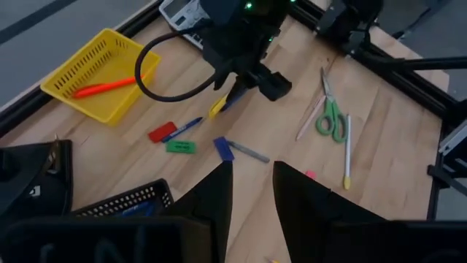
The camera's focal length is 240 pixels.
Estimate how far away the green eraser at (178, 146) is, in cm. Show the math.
Real span ≈ 5.0 cm
Edge pixels: (166, 145), (195, 148)
Span in the image = √((195 - 166)² + (148 - 145)²) = 29 px
Depth = focal length × real span / span in the image = 240 × 5.0 / 29 = 41.4 cm
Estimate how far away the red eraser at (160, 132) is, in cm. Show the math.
Real span ≈ 4.9 cm
Edge pixels: (150, 139), (174, 124)
Span in the image = √((174 - 150)² + (139 - 124)²) = 28 px
Depth = focal length × real span / span in the image = 240 × 4.9 / 28 = 42.0 cm
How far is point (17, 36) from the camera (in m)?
1.29
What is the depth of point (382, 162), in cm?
52.3
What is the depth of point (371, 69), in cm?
63.2
